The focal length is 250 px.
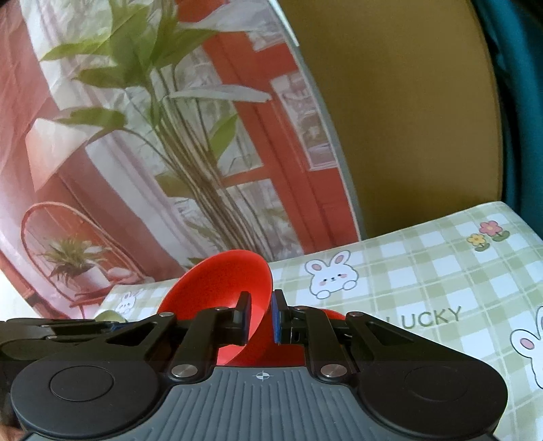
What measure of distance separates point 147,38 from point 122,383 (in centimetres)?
42.1

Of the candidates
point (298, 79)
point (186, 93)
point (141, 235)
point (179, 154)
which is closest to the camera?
point (298, 79)

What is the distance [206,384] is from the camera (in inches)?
2.03

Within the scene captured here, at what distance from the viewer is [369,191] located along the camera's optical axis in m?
0.440

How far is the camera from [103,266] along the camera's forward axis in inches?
23.97

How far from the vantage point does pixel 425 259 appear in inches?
11.90

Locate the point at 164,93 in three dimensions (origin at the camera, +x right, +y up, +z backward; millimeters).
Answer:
(-146, 218, -323)

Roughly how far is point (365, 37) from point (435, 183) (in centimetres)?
28.2

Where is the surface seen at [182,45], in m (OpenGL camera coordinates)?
(-0.111, 0.275, -0.277)

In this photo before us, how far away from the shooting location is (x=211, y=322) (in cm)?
8.5

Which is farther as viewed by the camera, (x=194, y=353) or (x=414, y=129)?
(x=414, y=129)

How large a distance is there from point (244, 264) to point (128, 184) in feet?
1.175

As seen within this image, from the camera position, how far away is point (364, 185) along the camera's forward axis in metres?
0.435

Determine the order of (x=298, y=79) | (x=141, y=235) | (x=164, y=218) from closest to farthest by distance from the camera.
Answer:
(x=298, y=79) < (x=164, y=218) < (x=141, y=235)

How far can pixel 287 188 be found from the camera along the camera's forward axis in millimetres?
401

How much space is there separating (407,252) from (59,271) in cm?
91.1

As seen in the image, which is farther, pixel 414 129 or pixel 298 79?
pixel 414 129

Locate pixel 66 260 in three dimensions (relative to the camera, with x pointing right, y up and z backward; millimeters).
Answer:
(-575, -72, -591)

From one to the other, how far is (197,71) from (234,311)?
0.344 m

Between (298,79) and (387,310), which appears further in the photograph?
(298,79)

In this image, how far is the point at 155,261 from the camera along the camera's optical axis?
22.79 inches

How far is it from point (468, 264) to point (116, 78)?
0.593 meters

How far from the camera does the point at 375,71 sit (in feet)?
1.011
